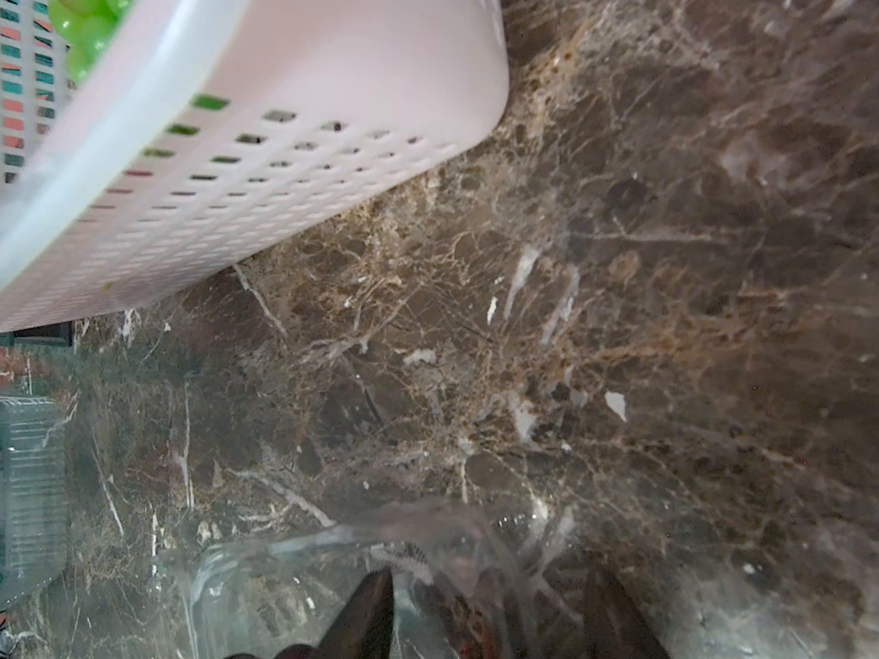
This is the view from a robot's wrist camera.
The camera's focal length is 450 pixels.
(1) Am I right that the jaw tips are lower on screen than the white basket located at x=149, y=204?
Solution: yes
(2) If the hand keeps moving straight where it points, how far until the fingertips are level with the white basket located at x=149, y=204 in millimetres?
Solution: 52 millimetres
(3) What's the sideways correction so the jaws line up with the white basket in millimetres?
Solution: 85 millimetres to the left
